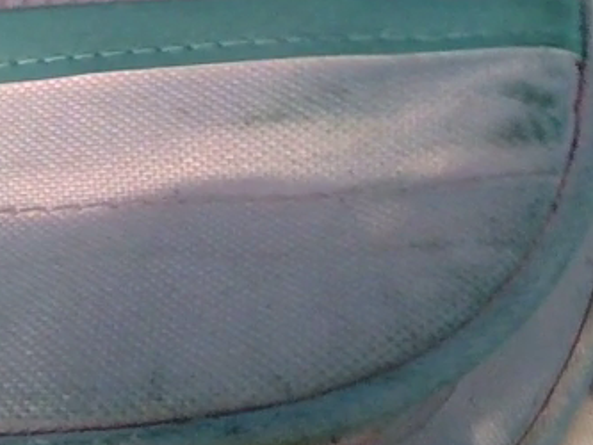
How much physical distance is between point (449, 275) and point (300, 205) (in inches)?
0.87

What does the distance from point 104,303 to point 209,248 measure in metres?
0.016

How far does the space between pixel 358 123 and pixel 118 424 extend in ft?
0.167

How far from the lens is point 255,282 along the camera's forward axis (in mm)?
92

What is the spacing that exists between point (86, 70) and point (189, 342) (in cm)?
4.1

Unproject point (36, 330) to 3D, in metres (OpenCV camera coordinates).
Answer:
(-0.035, 0.014, 0.090)

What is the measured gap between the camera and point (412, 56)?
0.327 feet

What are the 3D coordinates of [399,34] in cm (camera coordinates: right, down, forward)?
(1.4, -2.6, 10.0)

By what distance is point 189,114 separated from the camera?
0.095 metres

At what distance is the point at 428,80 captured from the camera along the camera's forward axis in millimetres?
100

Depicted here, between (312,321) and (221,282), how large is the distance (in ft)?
0.043

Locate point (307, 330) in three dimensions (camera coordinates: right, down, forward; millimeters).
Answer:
(1, 14, 91)

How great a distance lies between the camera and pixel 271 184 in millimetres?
94

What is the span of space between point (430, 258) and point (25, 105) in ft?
0.197

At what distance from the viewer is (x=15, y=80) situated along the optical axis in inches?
3.78

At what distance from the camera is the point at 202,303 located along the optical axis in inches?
3.57

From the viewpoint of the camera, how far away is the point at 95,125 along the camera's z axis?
9.5cm

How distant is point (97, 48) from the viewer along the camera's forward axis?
96mm
